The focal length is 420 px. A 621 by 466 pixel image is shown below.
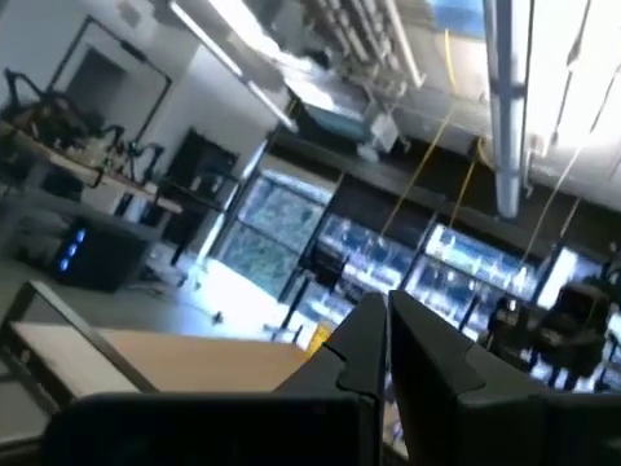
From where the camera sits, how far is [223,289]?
4.915m

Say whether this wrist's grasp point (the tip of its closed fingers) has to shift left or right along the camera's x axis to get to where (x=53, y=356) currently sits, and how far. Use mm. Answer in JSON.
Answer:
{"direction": "left", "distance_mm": 190}

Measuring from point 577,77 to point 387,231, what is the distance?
2.350 metres

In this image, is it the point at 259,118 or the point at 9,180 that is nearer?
the point at 9,180

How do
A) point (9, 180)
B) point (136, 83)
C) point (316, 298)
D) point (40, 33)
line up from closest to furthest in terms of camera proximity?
point (9, 180) → point (40, 33) → point (136, 83) → point (316, 298)

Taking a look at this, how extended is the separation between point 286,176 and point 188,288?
5.424 ft

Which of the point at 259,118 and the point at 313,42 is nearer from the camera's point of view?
the point at 313,42

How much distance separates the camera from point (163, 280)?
4.381m

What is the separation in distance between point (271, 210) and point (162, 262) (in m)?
1.299

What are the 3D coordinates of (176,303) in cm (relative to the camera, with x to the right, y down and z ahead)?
(-122.7, 65.2, 397.6)

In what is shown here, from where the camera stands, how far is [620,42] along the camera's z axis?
7.273ft

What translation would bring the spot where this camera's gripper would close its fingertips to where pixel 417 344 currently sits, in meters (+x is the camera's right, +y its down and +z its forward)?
(0.000, 0.000, -0.034)

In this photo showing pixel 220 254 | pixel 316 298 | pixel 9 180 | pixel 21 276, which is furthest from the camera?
pixel 220 254

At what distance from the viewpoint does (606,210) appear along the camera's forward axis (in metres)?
3.779

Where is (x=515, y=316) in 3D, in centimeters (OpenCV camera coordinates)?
(28.8, 11.7, 56.3)

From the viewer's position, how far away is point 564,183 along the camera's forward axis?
3749mm

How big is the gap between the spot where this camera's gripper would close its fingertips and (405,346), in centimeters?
2.7

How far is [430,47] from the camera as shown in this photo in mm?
3091

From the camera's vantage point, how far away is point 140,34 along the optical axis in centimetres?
395.7

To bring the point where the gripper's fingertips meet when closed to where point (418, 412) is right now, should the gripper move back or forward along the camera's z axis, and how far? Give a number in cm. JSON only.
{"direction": "back", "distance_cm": 3.4}

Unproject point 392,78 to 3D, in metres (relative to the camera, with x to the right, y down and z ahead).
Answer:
(0.729, -1.366, 3.658)

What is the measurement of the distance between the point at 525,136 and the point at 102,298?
11.379 ft

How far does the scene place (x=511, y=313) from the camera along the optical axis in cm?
56.9

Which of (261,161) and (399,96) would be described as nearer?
(399,96)

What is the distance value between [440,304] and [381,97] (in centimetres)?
216.3

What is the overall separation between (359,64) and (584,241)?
270.0cm

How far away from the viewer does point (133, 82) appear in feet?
13.203
